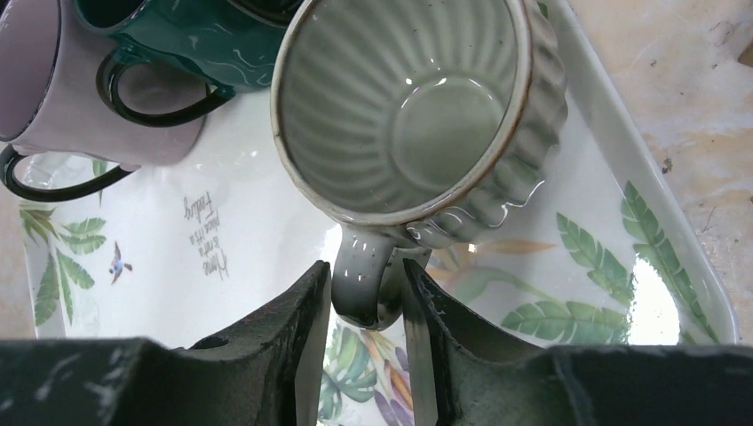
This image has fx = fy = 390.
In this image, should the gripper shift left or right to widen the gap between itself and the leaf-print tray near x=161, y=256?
right
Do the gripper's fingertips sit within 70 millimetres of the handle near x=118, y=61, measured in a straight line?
no
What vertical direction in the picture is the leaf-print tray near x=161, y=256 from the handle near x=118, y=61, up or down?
down
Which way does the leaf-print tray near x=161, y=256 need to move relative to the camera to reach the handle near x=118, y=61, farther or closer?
closer
